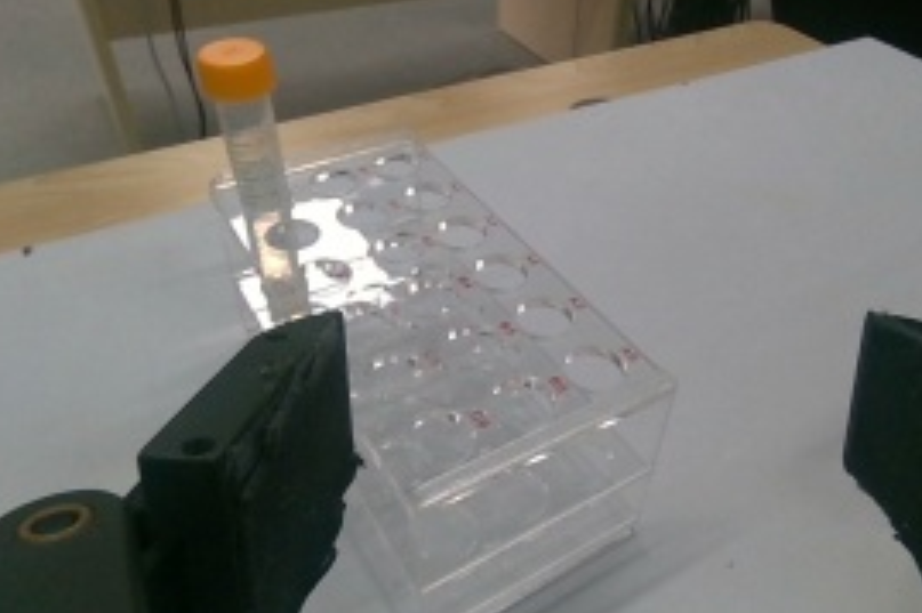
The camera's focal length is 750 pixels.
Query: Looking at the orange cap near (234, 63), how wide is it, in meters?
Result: around 0.020 m
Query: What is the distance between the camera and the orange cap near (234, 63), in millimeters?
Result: around 212 mm
